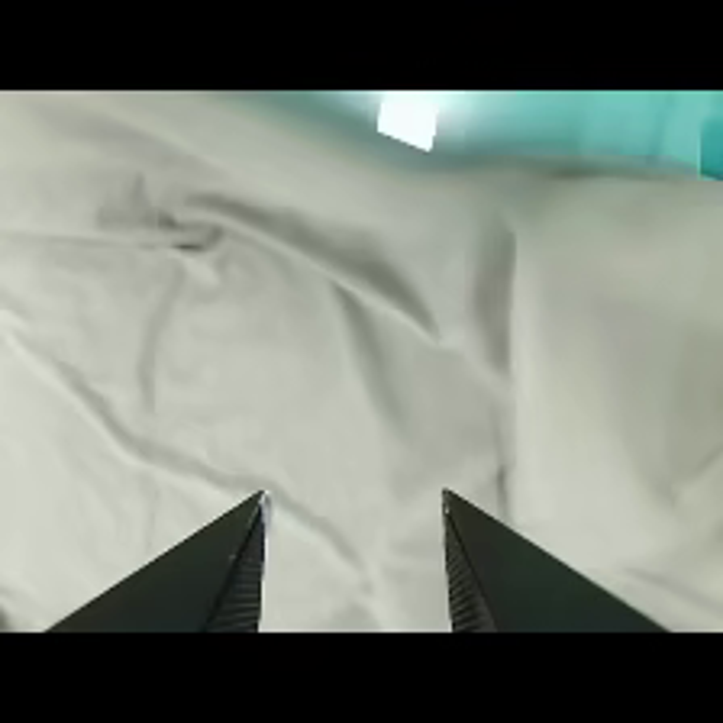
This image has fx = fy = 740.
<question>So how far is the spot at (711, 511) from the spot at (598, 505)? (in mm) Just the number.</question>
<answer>42</answer>
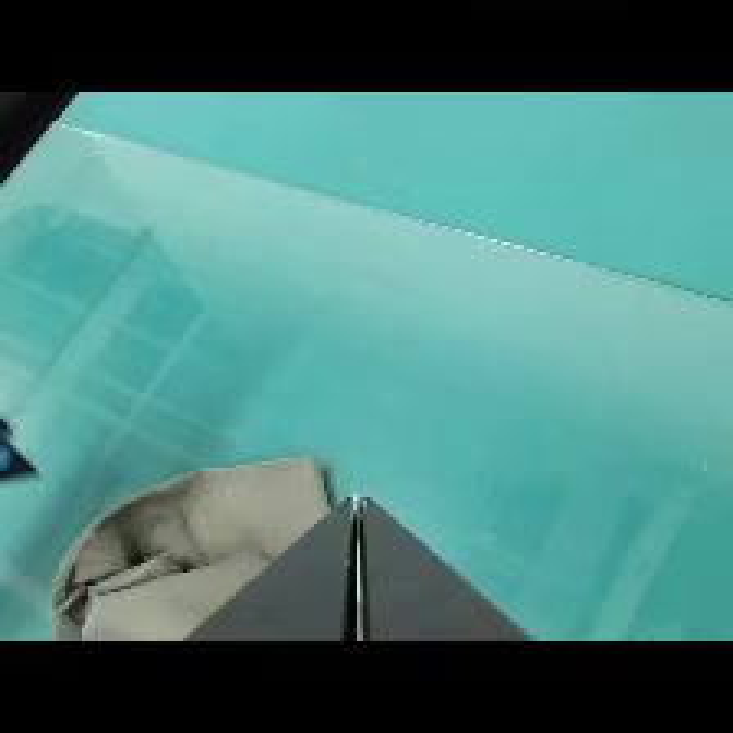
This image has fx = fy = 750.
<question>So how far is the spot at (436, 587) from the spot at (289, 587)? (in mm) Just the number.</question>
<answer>23</answer>
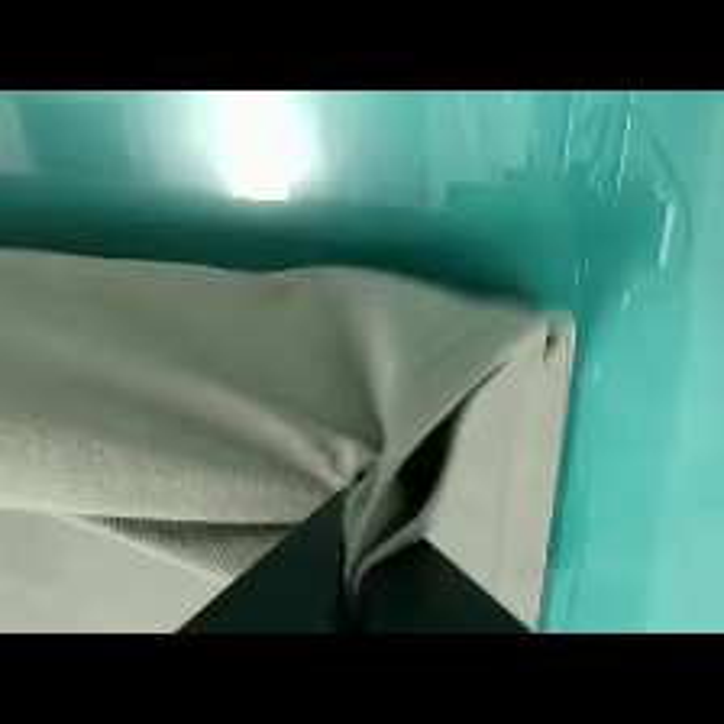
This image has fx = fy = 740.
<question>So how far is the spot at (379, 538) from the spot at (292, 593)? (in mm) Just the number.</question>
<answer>28</answer>
